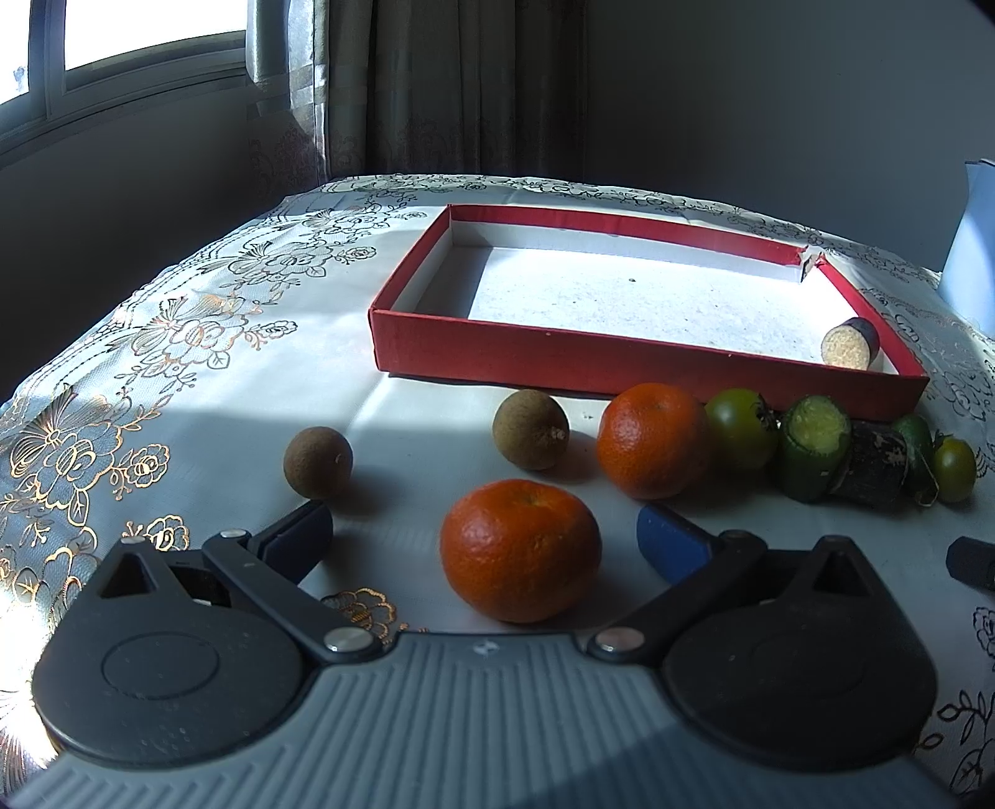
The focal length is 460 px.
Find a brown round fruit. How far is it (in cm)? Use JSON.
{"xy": [530, 428], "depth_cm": 16.8}
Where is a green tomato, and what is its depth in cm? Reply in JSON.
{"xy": [742, 428], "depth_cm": 15.6}
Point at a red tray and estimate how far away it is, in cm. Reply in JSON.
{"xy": [622, 361], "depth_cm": 19.8}
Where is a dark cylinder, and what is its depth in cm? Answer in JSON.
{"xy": [874, 464], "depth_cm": 14.0}
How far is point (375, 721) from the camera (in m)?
0.044
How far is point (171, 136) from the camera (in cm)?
54.7
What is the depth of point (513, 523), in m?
0.115
